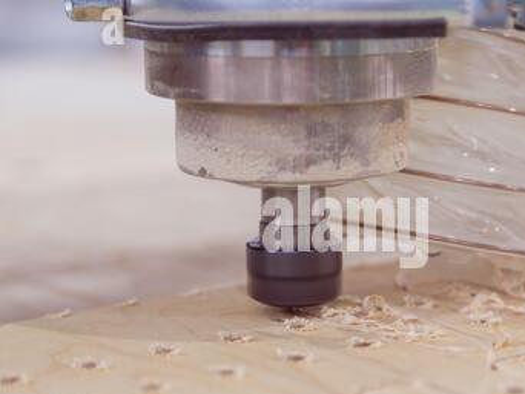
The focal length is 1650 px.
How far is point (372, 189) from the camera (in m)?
0.759
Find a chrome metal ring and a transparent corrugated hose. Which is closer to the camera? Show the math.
Chrome metal ring: at (292, 72), depth ≈ 65.7 cm
Transparent corrugated hose: at (511, 140), depth ≈ 77.7 cm
Compare the depths: 65.7 < 77.7
Answer: chrome metal ring
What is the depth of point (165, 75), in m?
0.681
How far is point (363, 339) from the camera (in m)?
0.711
